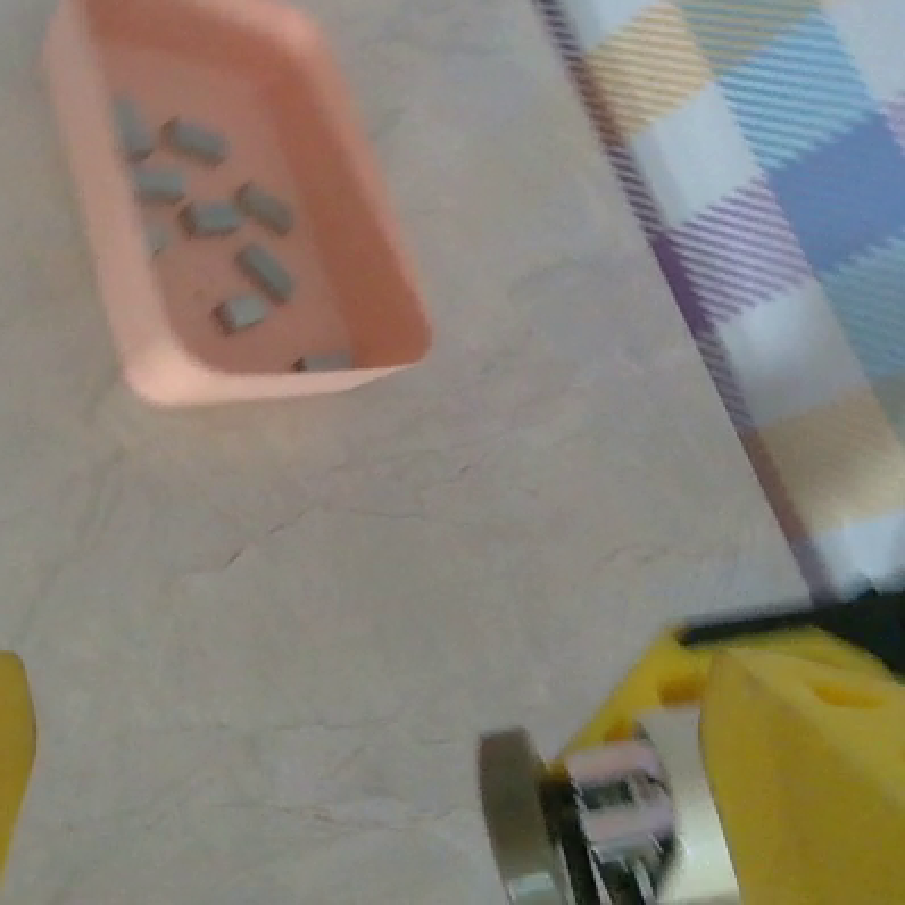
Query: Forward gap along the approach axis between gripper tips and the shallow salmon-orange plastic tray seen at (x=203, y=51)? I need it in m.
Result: about 0.361 m
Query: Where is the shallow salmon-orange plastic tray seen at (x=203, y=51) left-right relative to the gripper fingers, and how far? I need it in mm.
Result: 71 mm left
